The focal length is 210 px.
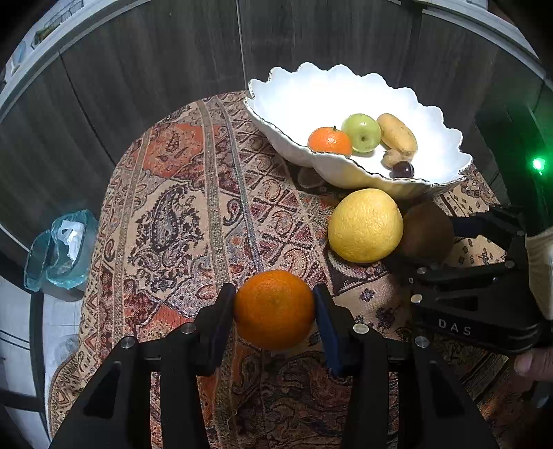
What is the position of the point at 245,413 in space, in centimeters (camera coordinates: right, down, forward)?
(-2.0, 12.5, 10.8)

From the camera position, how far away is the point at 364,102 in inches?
10.89

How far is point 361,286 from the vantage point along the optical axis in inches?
6.19

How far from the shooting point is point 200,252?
173mm

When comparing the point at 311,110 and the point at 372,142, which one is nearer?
the point at 372,142

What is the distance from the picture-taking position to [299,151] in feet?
0.53

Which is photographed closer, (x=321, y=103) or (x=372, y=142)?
(x=372, y=142)

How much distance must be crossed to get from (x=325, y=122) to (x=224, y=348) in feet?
0.96

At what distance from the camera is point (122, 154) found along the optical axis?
43.4 centimetres

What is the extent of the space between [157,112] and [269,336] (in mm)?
517

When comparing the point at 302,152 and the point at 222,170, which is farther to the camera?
the point at 222,170

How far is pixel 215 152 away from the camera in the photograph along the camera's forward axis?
24.3 centimetres

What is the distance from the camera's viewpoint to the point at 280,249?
0.577 ft

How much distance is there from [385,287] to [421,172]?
157 mm

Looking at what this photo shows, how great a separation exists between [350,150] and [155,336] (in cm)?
24.8

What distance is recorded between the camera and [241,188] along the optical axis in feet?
0.69

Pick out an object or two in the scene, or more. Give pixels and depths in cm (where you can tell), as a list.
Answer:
- orange [274,309]: 9.8 cm
- blue glass dish [58,248]
- patterned cloth [179,214]: 19.5 cm

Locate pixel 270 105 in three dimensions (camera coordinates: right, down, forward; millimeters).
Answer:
(-5, -162, 231)
